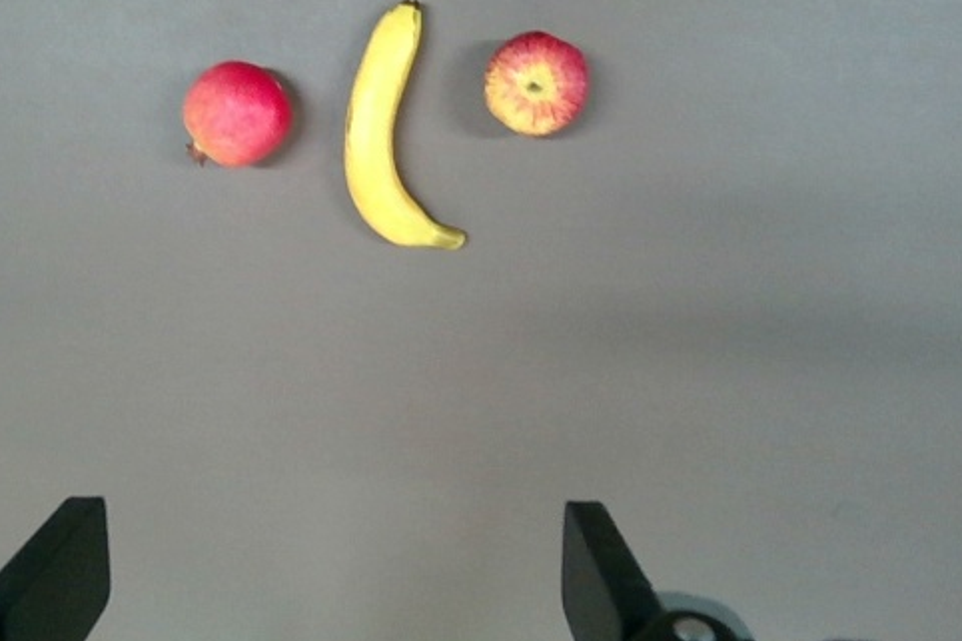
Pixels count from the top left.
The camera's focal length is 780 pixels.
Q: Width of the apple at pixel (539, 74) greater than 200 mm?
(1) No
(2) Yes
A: 1
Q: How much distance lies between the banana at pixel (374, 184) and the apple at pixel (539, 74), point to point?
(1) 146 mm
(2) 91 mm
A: 1
